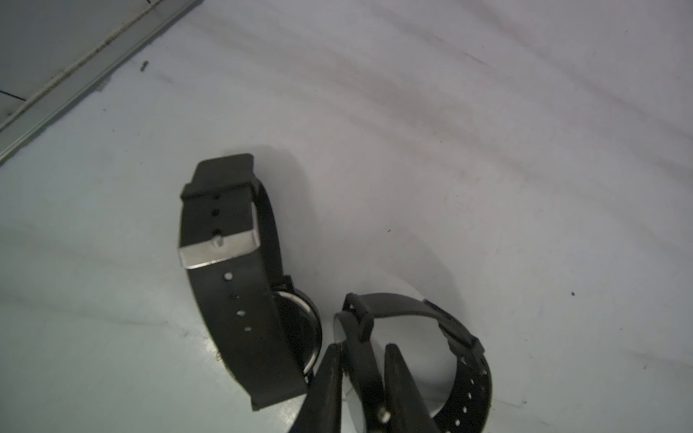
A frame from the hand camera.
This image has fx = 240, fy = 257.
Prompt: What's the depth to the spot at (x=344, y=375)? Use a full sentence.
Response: The camera is separated from the spot at (x=344, y=375) by 95 mm.

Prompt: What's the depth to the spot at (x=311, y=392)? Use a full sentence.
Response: The camera is separated from the spot at (x=311, y=392) by 69 mm.

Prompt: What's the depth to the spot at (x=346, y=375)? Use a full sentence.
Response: The camera is separated from the spot at (x=346, y=375) by 96 mm.

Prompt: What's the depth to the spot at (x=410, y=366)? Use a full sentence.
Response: The camera is separated from the spot at (x=410, y=366) by 206 mm.

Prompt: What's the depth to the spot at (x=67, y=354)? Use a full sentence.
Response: The camera is separated from the spot at (x=67, y=354) by 177 mm.

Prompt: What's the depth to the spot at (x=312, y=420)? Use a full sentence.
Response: The camera is separated from the spot at (x=312, y=420) by 60 mm.

